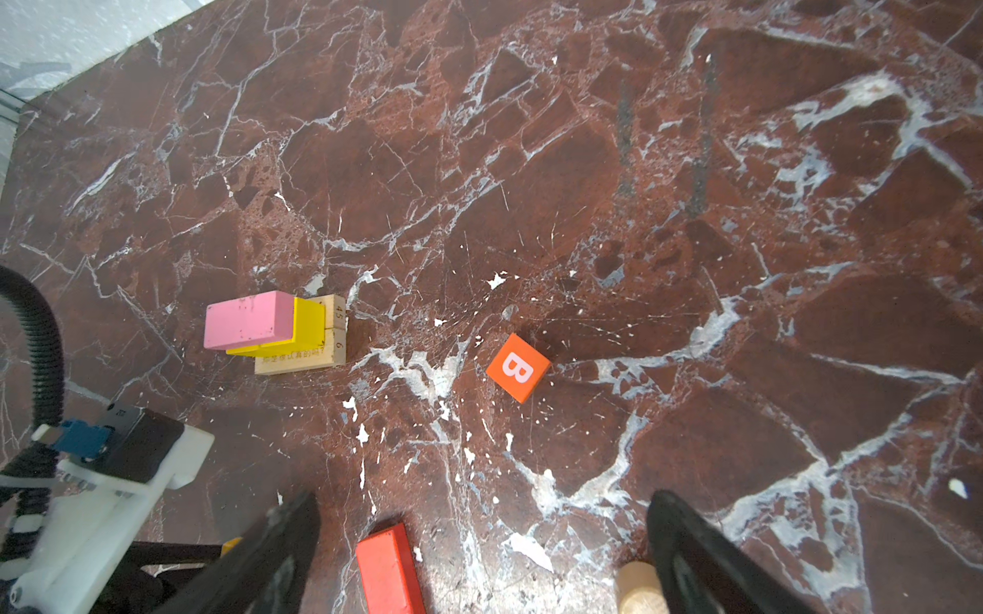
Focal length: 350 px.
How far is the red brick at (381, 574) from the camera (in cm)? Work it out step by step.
True size ≈ 3.4 cm
Opposite edges: (361, 579), (414, 567)
Size in the image = √((414 - 361)² + (579 - 567)²) = 54 px
Depth = focal length · true size / size in the image = 350 · 3.4 / 54 = 22.0 cm
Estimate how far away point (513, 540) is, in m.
0.210
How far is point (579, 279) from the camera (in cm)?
22.8
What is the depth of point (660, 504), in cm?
8.8
